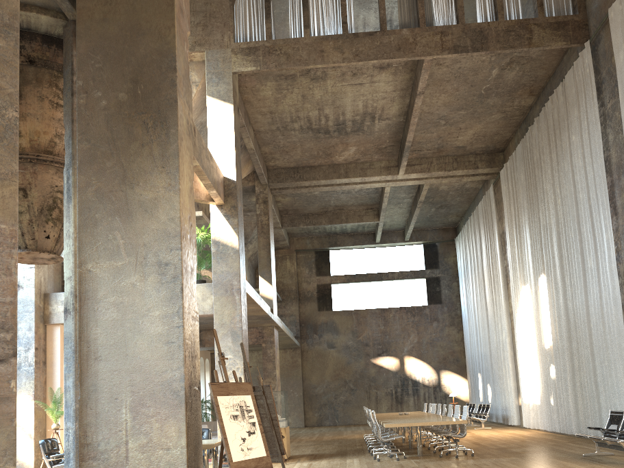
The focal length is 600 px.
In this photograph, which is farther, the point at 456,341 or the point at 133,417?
the point at 456,341

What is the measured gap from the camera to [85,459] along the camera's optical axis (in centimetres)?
568

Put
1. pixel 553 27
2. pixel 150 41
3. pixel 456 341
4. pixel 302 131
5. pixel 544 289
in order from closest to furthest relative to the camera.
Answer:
pixel 150 41 → pixel 553 27 → pixel 544 289 → pixel 302 131 → pixel 456 341

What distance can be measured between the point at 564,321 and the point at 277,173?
35.5 ft

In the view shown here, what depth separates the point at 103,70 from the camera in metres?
6.77

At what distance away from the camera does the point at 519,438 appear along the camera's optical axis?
15.3 m

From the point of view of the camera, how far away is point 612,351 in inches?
490

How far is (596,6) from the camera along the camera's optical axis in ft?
45.1

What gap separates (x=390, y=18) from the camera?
21.2 m

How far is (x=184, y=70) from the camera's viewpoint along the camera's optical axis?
7057 mm

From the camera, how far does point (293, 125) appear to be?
18.4m

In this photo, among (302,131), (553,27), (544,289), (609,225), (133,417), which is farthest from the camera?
(302,131)

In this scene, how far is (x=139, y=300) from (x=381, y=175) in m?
16.0

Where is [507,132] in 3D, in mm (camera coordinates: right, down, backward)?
(6171, -3150, -19709)

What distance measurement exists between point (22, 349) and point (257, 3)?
31.6ft

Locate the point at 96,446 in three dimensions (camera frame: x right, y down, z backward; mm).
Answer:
(-2134, 2081, -5710)

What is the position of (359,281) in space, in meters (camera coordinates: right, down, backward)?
(2.35, 2.35, -29.92)

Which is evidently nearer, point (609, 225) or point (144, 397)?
point (144, 397)

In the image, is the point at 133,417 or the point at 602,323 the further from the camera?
the point at 602,323

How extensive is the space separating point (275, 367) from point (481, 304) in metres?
9.45

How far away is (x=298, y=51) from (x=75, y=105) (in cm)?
745

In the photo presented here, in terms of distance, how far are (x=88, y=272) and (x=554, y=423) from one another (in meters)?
14.1

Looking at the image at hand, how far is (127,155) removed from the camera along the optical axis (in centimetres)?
650
